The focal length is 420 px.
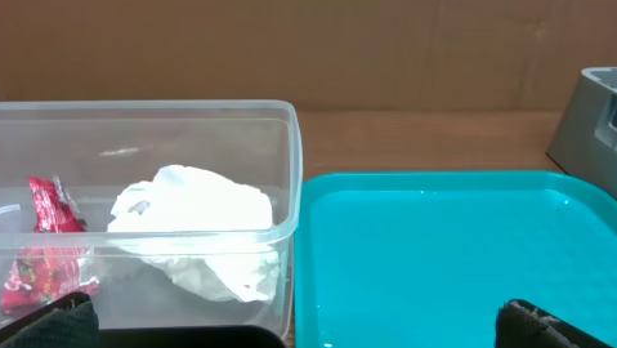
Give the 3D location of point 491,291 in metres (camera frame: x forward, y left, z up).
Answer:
(0.320, -0.139, -0.089)

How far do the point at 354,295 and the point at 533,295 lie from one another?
0.442 ft

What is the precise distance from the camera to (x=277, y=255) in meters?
0.28

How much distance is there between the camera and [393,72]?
59.5 cm

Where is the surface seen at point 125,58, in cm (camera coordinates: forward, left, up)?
(59.1, 26.3, 16.5)

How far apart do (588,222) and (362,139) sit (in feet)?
0.84

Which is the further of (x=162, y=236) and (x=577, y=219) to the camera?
(x=577, y=219)

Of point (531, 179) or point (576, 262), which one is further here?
point (531, 179)

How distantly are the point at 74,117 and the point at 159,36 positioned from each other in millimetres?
252

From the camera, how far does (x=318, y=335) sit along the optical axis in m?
0.28

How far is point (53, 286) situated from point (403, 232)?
278mm

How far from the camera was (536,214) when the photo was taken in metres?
0.40

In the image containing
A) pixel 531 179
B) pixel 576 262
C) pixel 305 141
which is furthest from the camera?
pixel 305 141

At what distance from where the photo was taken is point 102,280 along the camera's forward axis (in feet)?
0.97

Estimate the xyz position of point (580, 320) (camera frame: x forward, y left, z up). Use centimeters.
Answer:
(29.8, -19.2, -10.4)

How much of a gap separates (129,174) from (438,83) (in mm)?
434

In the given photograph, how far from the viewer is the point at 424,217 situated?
0.40 m

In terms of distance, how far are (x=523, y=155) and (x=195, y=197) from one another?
15.50 inches

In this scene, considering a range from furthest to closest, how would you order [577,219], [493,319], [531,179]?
[531,179], [577,219], [493,319]

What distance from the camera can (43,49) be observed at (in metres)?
0.59

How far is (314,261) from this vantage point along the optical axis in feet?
1.13

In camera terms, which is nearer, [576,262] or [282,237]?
[282,237]

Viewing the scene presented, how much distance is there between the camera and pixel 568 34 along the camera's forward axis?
57.0cm
